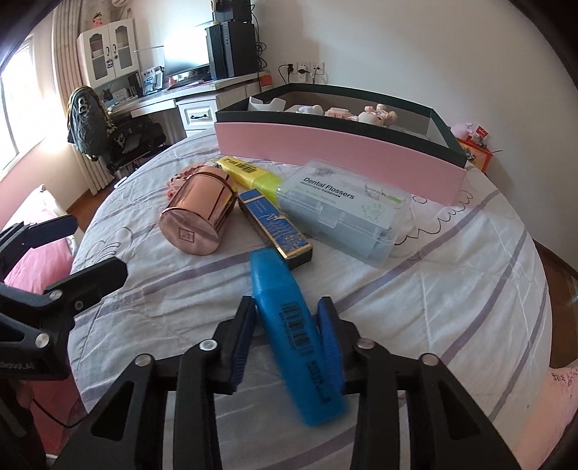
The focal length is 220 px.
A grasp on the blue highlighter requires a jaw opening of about 23 millimetres.
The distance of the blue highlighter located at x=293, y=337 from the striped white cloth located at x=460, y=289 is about 123 millimetres.
